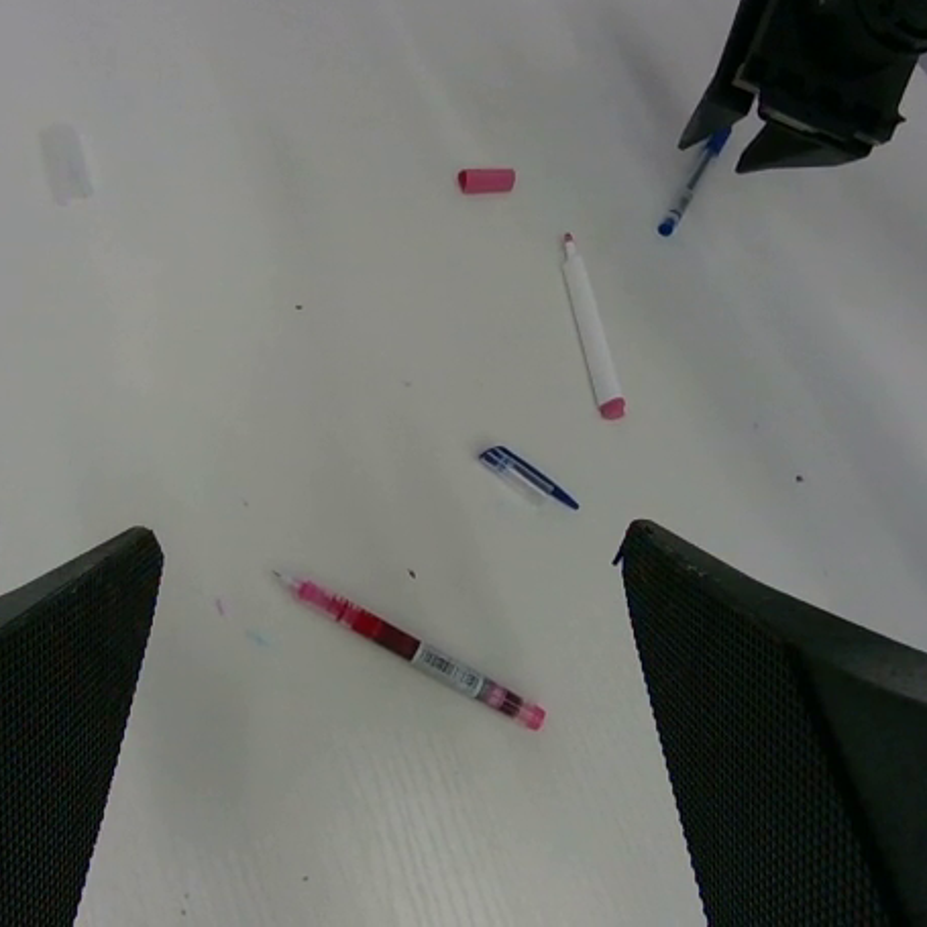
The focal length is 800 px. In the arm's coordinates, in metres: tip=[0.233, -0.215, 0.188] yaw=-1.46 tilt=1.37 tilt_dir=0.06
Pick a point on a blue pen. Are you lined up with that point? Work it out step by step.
Blue pen: pixel (500, 459)
Going straight down, the gripper lands at: (270, 702)
Error right in the image ~ 0.098 m
Error up in the image ~ 0.113 m
Image right, in the arm's axes = (cos(yaw), sin(yaw)) = (cos(-1.46), sin(-1.46)) = (0.111, -0.994)
Image up, in the arm's axes = (-sin(yaw), cos(yaw)) = (0.994, 0.111)
Move = error right * image right + error up * image up = 0.098 * (0.111, -0.994) + 0.113 * (0.994, 0.111) = (0.123, -0.085) m
New position = tip + move = (0.233, -0.215) + (0.123, -0.085) = (0.356, -0.300) m
Length of the move = sqrt(0.123**2 + (-0.085)**2) = 0.150 m
Lined up (within 0.02 m)? 0.150 >= 0.02, so no
